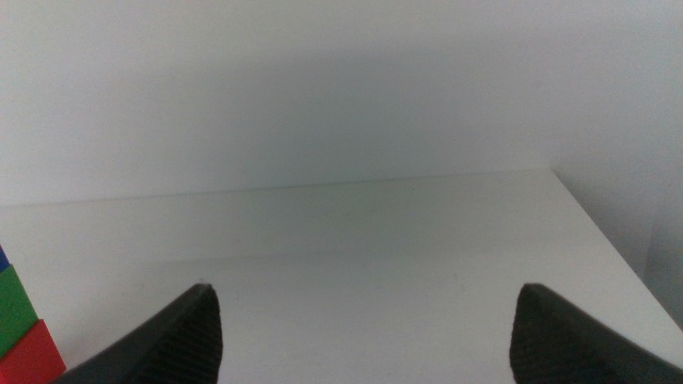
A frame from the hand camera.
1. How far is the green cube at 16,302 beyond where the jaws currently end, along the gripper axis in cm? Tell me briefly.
Roughly 19.1 centimetres.
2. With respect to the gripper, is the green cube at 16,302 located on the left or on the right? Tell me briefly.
left
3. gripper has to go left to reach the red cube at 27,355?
yes
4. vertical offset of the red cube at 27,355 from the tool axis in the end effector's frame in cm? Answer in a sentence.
Go 15.8 centimetres down.
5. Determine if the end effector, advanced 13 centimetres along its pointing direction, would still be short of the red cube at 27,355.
yes
